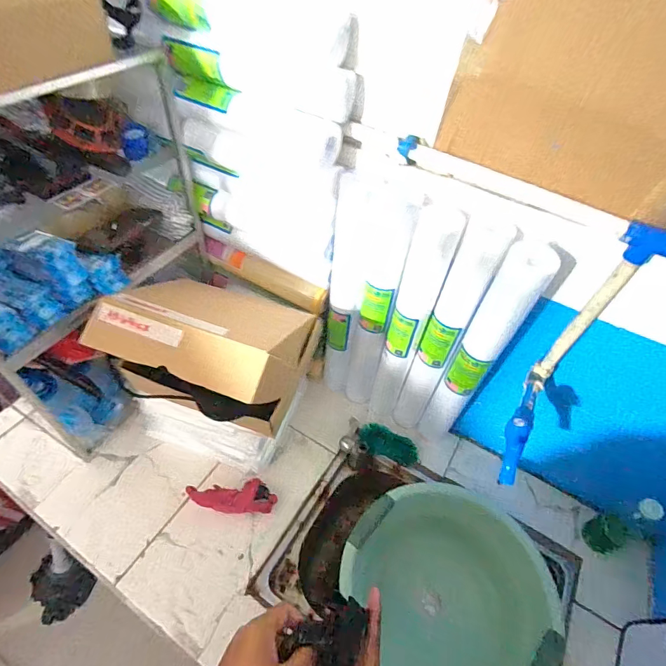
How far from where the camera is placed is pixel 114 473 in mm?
778

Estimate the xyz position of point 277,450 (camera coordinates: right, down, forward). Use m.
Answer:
(-0.115, 0.242, 0.834)

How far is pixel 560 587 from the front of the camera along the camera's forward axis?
700 millimetres

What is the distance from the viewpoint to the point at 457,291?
2.029ft

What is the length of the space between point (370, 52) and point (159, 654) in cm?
162.7

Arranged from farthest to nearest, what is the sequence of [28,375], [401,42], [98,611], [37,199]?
[98,611]
[28,375]
[37,199]
[401,42]

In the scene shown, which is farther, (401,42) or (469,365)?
(469,365)

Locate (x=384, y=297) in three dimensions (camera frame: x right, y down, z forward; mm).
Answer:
(85, -60, 673)

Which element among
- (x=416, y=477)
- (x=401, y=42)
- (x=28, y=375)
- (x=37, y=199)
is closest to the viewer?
(x=401, y=42)

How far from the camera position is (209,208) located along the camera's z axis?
0.74 m

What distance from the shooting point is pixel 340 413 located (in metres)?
0.91

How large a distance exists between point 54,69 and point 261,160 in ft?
0.88

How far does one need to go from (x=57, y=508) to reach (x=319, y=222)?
70.1cm

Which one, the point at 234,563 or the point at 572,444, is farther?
the point at 572,444

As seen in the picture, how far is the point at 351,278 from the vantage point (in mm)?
709

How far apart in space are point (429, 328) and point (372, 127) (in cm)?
32.5

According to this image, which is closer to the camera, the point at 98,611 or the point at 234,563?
the point at 234,563

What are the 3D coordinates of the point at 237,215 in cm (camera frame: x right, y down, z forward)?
(-17.5, -21.6, 74.2)

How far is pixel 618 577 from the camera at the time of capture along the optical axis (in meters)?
0.73

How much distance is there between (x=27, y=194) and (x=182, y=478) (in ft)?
1.76

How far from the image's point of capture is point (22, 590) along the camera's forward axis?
4.199ft

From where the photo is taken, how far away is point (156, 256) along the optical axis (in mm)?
744

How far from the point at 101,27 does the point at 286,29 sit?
0.749 feet
